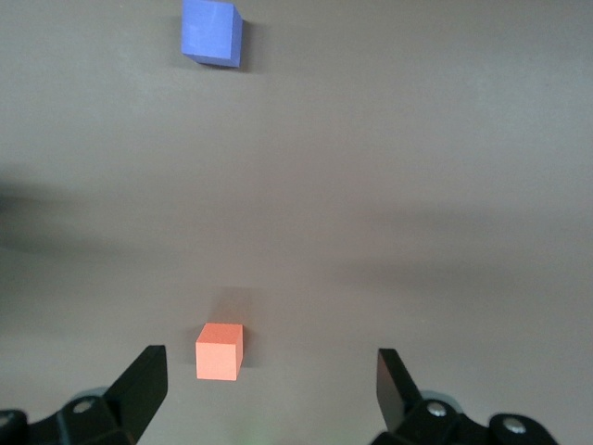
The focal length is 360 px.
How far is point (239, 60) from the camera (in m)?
0.467
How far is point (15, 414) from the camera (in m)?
0.134
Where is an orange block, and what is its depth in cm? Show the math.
Pixel: (220, 350)
Edge pixels: (220, 323), (220, 379)
Apparent size = 379 - 323 = 56 px
Actual size ≈ 8.4 cm
Distance from the camera = focal length * actual size / apparent size = 360 * 8.4 / 56 = 54.0 cm
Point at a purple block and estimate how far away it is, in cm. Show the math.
Pixel: (212, 32)
Edge pixels: (181, 32), (243, 35)
Apparent size = sqrt((243 - 181)^2 + (35 - 32)^2) = 62 px
Actual size ≈ 7.8 cm
Distance from the camera = focal length * actual size / apparent size = 360 * 7.8 / 62 = 45.3 cm
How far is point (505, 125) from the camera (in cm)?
49.5
